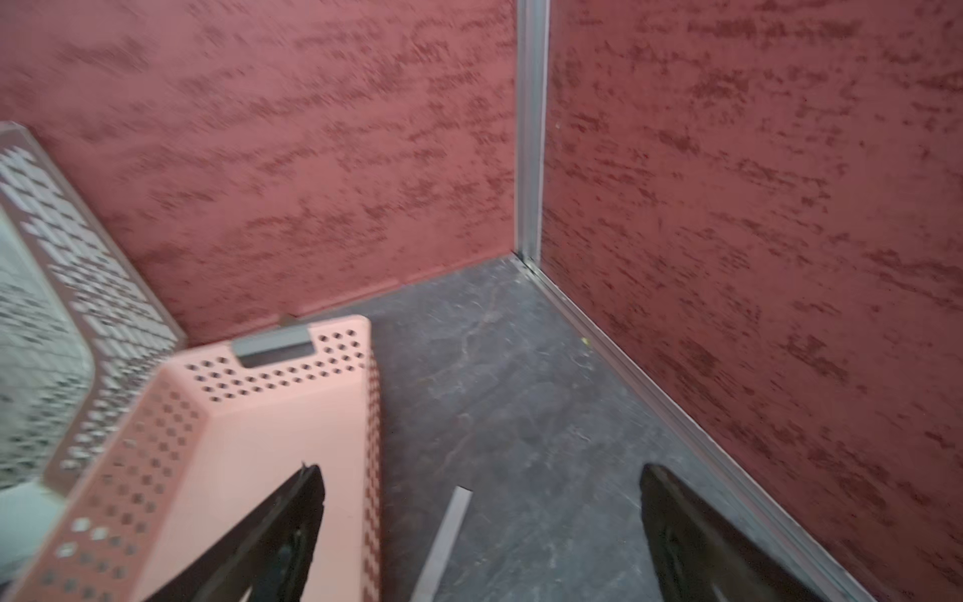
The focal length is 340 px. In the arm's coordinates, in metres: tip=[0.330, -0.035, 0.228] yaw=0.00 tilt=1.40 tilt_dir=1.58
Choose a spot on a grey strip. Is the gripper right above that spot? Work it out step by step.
Grey strip: at (448, 532)
Spot straight below the gripper: below the picture
Gap right in the picture ~ -0.050 m
Gap up in the picture ~ 0.073 m
Picture right, in the arm's axes = (cos(yaw), sin(yaw)) = (cos(0.00), sin(0.00)) = (1.000, 0.000)
Picture up, in the arm's axes = (-sin(yaw), cos(yaw)) = (0.000, 1.000)
Move = gap right * picture right + gap up * picture up = -0.050 * (1.000, 0.000) + 0.073 * (0.000, 1.000) = (-0.050, 0.073) m
New position = tip + move = (0.330, -0.035) + (-0.050, 0.073) = (0.280, 0.038) m
Length of the move = sqrt((-0.050)**2 + 0.073**2) = 0.088 m
Lined up (within 0.02 m)? 0.088 >= 0.02, so no
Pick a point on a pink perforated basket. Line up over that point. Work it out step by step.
Pink perforated basket: at (282, 365)
Spot straight below the gripper: below the picture
Gap right in the picture ~ -0.235 m
Gap up in the picture ~ 0.209 m
Picture right, in the arm's axes = (cos(yaw), sin(yaw)) = (cos(0.00), sin(0.00)) = (1.000, 0.000)
Picture up, in the arm's axes = (-sin(yaw), cos(yaw)) = (0.000, 1.000)
Move = gap right * picture right + gap up * picture up = -0.235 * (1.000, 0.000) + 0.209 * (0.000, 1.000) = (-0.235, 0.209) m
New position = tip + move = (0.330, -0.035) + (-0.235, 0.209) = (0.095, 0.174) m
Length of the move = sqrt((-0.235)**2 + 0.209**2) = 0.314 m
Lined up to begin with (within 0.02 m)? 0.314 >= 0.02, so no
